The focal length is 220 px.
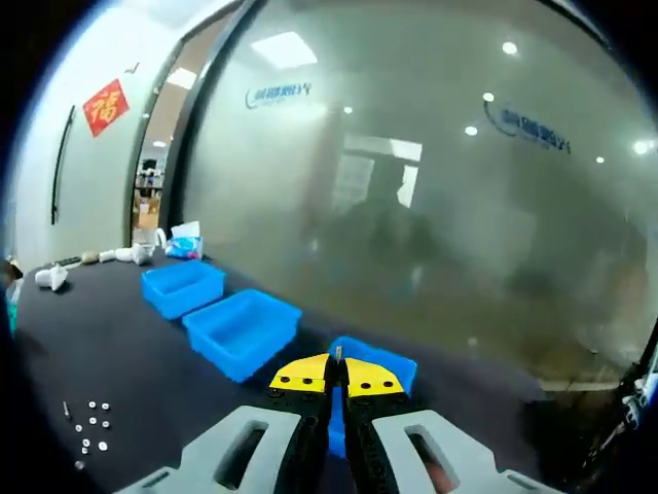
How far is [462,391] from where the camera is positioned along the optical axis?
10.65 inches

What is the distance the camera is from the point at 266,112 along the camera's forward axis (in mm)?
485

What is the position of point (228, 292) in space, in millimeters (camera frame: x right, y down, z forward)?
(-254, 88, 452)

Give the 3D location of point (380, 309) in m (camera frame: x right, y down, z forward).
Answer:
(0.089, 0.115, 0.445)

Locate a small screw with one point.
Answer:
(337, 353)

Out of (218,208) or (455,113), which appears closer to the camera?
(455,113)

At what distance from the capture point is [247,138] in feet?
1.70

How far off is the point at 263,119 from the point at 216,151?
0.695 ft

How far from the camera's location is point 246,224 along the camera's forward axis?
55.0 centimetres

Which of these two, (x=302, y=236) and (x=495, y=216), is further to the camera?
(x=302, y=236)

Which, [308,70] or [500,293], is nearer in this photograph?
[500,293]

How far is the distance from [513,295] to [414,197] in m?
0.29

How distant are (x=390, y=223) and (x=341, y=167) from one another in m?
0.16

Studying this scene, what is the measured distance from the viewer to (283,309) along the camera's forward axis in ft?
1.17

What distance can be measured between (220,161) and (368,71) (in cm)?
50.1

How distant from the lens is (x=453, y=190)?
1.181 ft

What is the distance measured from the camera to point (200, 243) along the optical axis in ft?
1.81

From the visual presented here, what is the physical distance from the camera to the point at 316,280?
0.49 metres
